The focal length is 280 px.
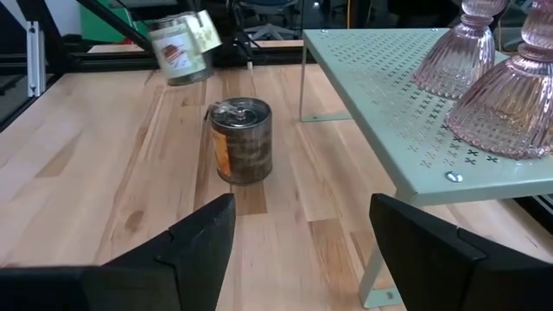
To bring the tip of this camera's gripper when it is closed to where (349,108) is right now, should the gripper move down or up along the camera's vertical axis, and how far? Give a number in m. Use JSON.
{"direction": "up", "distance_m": 0.060}

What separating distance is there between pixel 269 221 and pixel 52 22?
614 mm

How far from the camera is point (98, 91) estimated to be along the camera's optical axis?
21.96 inches

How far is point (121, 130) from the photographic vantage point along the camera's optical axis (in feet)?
1.494

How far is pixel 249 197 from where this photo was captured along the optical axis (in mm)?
350

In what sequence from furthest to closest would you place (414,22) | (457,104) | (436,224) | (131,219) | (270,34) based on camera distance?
(270,34) > (414,22) > (131,219) > (457,104) > (436,224)

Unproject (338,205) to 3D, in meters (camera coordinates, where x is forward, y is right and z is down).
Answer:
(0.345, 0.069, 0.060)

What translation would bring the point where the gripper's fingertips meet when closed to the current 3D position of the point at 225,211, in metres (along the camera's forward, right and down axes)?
(-0.019, -0.029, -0.001)

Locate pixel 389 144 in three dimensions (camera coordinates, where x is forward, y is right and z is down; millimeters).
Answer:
(189, 72, -8)

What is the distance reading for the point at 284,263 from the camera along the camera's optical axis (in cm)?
28.2

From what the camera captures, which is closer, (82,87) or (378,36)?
(378,36)

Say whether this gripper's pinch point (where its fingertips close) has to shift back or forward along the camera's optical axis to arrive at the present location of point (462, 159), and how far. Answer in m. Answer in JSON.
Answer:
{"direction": "forward", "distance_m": 0.070}

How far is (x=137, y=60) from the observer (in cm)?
64.0

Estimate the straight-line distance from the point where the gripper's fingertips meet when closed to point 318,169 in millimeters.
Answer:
287

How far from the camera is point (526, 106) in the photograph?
175 millimetres

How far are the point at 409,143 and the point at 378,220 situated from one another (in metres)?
0.110

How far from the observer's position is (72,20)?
2369 millimetres

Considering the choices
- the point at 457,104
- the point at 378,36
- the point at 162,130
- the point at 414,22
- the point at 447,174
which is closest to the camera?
the point at 447,174

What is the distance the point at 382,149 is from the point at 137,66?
632 mm

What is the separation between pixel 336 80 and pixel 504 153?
0.485 ft

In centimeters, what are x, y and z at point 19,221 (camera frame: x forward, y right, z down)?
(31.2, -29.6, 7.4)

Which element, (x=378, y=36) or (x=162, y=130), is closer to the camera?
(x=378, y=36)

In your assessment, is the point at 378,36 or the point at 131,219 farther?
the point at 378,36

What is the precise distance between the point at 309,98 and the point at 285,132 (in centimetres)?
13.0

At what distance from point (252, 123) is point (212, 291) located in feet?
0.842

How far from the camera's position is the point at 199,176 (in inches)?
14.83

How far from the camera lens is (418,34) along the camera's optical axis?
40.1 cm
